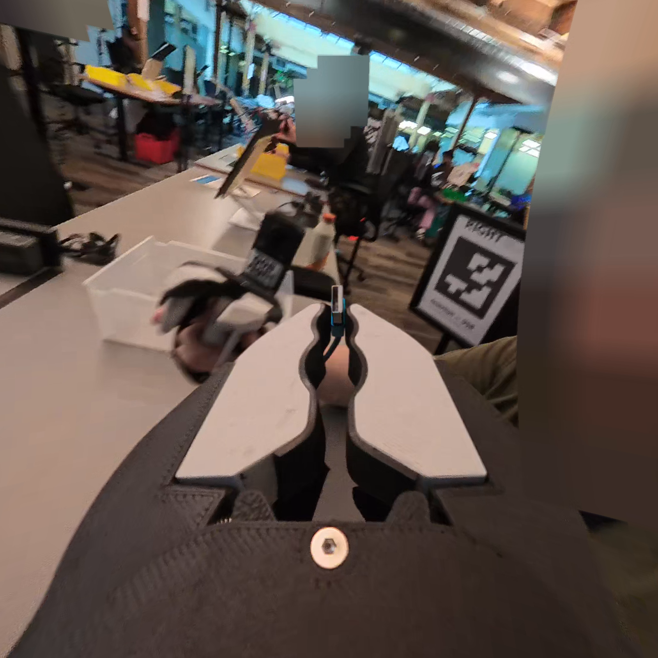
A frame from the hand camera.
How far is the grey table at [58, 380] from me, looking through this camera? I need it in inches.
16.9 in

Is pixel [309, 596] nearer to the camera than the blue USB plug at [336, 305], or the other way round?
pixel [309, 596]

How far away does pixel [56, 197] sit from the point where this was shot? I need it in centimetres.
101.1 cm

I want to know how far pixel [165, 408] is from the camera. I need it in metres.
0.436 m

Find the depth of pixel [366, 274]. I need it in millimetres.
3036 mm

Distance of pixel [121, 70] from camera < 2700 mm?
no

